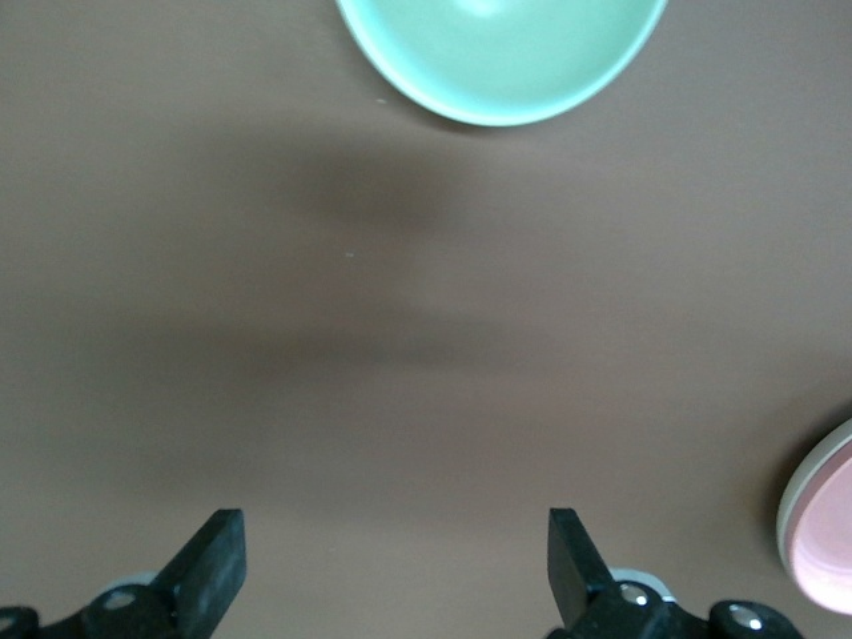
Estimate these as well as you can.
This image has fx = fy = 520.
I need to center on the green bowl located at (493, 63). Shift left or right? I'm going with right.
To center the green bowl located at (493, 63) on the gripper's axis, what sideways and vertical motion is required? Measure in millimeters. Go 41 millimeters right and 181 millimeters up.
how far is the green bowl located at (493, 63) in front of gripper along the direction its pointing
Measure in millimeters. Roughly 100 millimeters.
